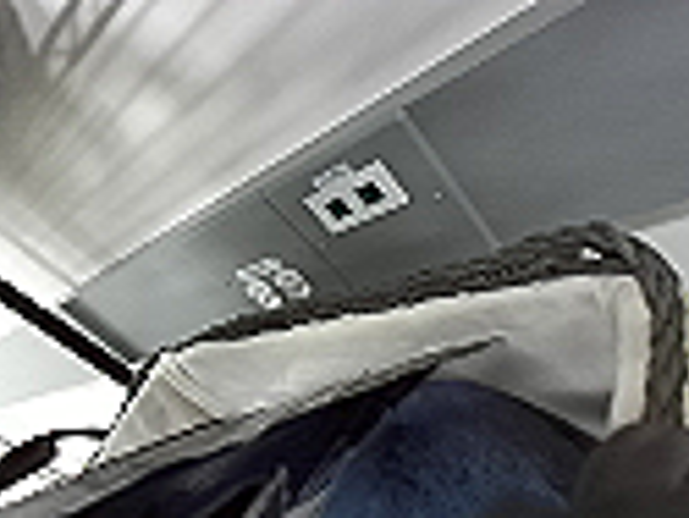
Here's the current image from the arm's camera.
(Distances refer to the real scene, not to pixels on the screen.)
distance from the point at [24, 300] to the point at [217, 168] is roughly 0.365 meters
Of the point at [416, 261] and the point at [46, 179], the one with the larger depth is the point at [46, 179].
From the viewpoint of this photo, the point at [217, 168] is 0.419 meters away.
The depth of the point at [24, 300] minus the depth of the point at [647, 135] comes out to 0.370 meters.
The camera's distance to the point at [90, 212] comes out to 0.529 meters.
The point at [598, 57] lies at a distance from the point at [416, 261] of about 0.173 meters.
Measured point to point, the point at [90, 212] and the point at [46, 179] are 0.054 meters apart.
